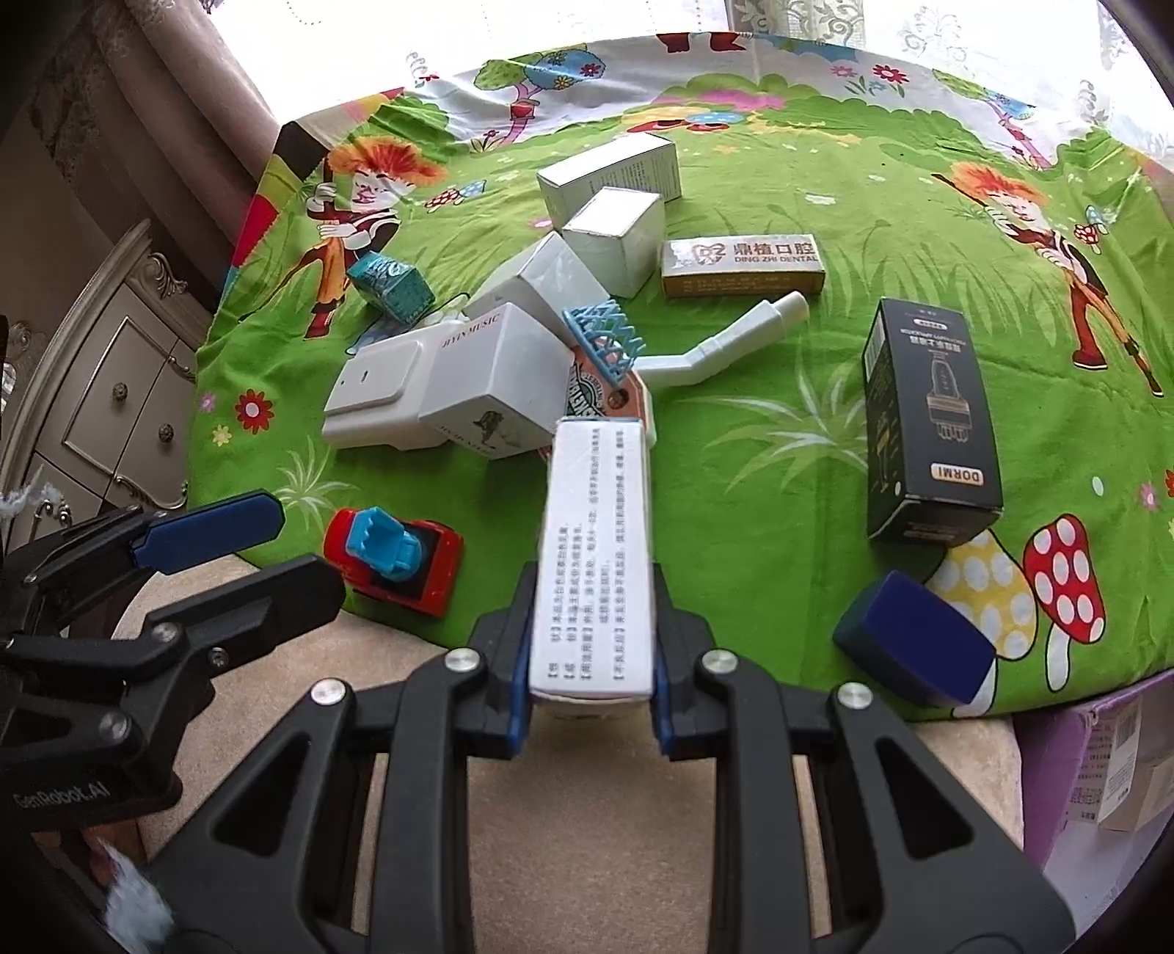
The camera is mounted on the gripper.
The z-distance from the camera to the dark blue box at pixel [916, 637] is ten centimetres.
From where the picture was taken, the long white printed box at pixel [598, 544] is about ten centimetres away.
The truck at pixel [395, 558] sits fourteen centimetres from the camera.
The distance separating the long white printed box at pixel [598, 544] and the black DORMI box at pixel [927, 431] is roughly eleven centimetres.
